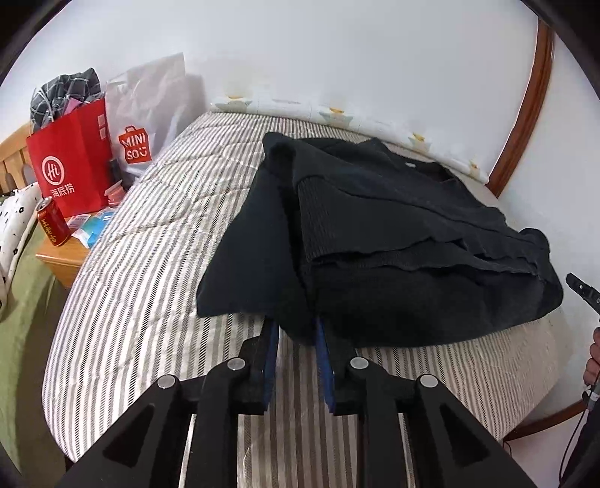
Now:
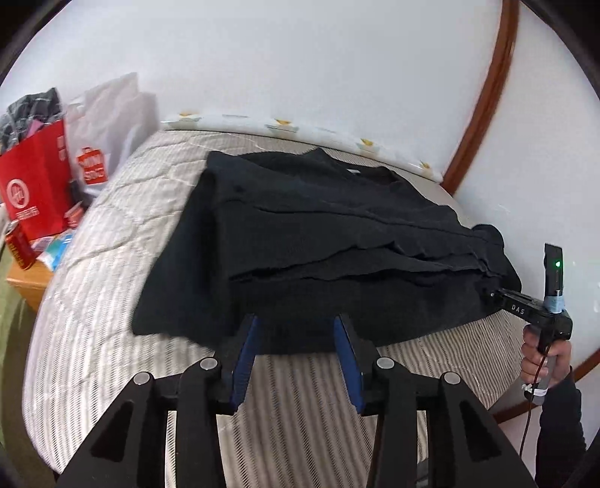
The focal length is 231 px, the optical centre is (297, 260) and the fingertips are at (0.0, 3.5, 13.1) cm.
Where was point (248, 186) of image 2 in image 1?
[321, 167]
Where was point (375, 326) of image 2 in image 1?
[443, 324]
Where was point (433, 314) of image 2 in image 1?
[489, 314]
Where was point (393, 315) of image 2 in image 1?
[458, 314]
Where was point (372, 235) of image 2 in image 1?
[442, 229]
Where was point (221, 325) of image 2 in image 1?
[298, 309]
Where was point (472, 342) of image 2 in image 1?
[518, 346]
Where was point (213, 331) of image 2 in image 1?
[289, 315]
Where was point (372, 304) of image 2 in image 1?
[441, 301]
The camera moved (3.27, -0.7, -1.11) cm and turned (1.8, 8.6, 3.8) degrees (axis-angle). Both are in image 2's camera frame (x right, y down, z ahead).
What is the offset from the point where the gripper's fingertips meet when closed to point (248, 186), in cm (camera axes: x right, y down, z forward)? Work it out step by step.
Match in image 1: (321, 167)
Lens distortion: too large to triangulate
Depth by eye ≈ 25.5 cm
Right of the camera ≈ -5.7 cm
Down from the camera ≈ -8.6 cm
From the fingertips = (right, down, depth) − fingertips = (-5.7, -8.6, 25.5) − (0.0, 3.5, 13.1) = (-5.7, -12.1, 12.4) cm
Between the fingers? no
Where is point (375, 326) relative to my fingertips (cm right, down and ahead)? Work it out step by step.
Match in image 1: (443, 324)
Lens distortion: too large to triangulate
Depth by eye ≈ 19.4 cm
Right of the camera ≈ 7.1 cm
Down from the camera ≈ 5.9 cm
From the fingertips = (right, down, depth) − fingertips = (7.1, 5.9, 19.4) − (0.0, 3.5, 13.1) = (7.1, 2.4, 6.3) cm
Between the fingers? no
